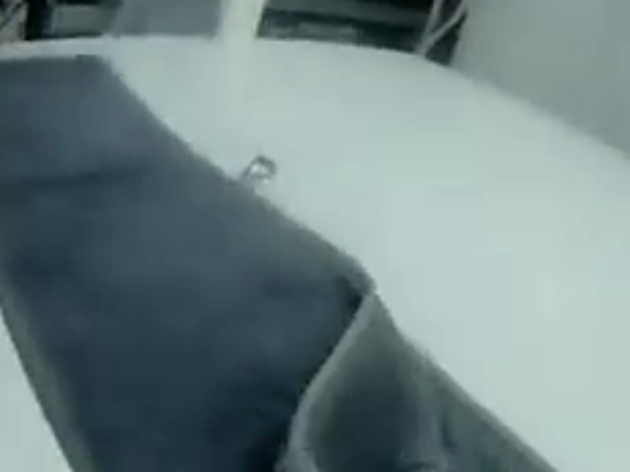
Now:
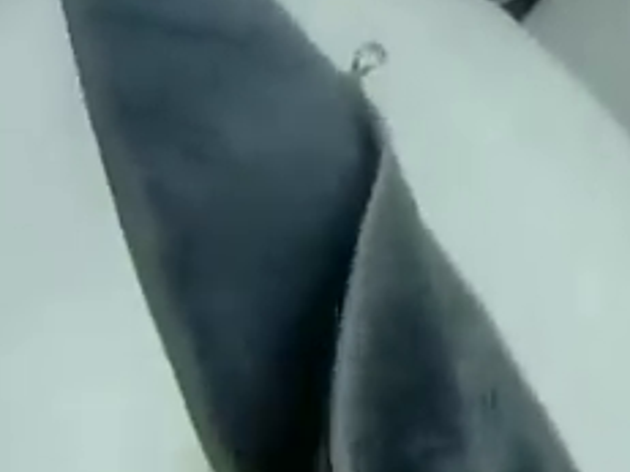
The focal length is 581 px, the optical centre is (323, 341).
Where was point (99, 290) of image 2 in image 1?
[15, 442]
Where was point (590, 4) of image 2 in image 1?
[506, 21]
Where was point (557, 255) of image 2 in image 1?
[504, 271]
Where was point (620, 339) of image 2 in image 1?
[594, 331]
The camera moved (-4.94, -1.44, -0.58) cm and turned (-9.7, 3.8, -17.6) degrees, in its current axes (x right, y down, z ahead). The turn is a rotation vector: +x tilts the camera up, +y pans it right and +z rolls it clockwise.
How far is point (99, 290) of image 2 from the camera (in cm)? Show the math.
Match in image 1: (15, 442)
Lens distortion: too large to triangulate
Depth ≈ 18.7 cm
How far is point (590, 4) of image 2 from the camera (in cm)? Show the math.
Match in image 1: (506, 21)
Lens distortion: too large to triangulate
Depth ≈ 228.0 cm
